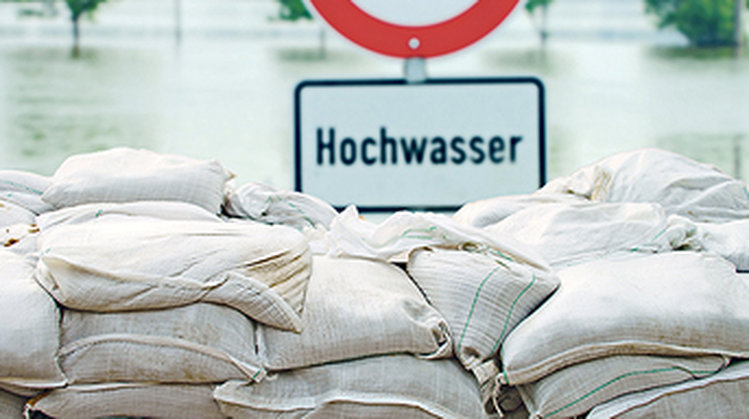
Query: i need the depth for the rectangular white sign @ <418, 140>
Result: About 3.102 m
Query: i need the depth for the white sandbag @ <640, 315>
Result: About 2.623 m
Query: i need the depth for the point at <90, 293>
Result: About 2.562 m
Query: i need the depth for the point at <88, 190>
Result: About 3.276 m
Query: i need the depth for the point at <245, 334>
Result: About 2.598 m
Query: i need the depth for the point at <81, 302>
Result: About 2.579 m
